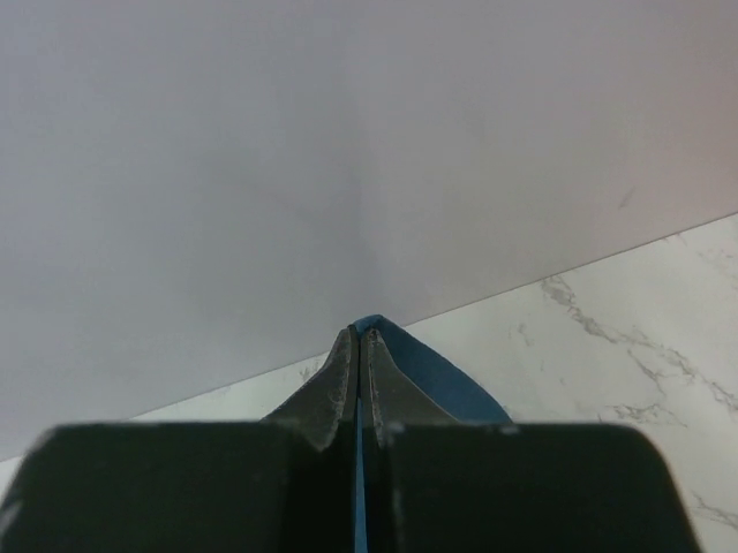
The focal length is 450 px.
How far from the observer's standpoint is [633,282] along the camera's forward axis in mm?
345

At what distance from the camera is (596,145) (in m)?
0.231

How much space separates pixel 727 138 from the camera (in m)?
0.259

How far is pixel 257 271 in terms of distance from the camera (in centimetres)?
24.6

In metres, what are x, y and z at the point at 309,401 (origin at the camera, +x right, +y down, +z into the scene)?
(-0.011, 0.024, 0.088)

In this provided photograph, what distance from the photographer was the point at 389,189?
217mm

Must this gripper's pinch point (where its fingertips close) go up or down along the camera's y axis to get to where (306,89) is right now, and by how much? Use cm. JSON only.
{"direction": "up", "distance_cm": 8.7}

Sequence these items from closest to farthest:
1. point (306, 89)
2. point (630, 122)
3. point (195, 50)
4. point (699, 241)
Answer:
point (195, 50)
point (306, 89)
point (630, 122)
point (699, 241)

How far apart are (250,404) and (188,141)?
0.250 metres

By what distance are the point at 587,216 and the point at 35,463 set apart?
12.31 inches

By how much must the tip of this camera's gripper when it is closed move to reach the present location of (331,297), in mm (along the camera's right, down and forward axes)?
(-21, -7, 144)

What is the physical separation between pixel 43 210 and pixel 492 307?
0.974ft

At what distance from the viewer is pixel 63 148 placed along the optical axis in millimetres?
153

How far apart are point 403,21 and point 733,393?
323 millimetres

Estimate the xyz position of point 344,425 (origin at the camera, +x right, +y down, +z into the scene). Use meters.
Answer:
(-0.004, 0.024, 0.074)

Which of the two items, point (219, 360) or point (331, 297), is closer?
point (331, 297)

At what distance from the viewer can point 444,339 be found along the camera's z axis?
1.162 feet

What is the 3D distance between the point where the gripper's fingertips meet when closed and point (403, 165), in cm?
9.3

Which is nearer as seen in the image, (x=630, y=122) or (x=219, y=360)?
(x=630, y=122)

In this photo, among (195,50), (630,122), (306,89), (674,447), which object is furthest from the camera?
(674,447)

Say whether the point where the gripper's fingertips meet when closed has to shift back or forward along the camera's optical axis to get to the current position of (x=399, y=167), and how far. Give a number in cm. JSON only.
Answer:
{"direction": "forward", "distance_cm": 5.7}

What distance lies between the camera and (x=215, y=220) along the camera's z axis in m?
0.203

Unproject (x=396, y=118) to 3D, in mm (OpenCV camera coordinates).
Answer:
(12, -64, 181)

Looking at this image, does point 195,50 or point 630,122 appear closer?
point 195,50

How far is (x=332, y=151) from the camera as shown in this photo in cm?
18.7

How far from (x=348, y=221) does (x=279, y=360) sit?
16.7 centimetres

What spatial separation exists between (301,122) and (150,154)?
0.057m
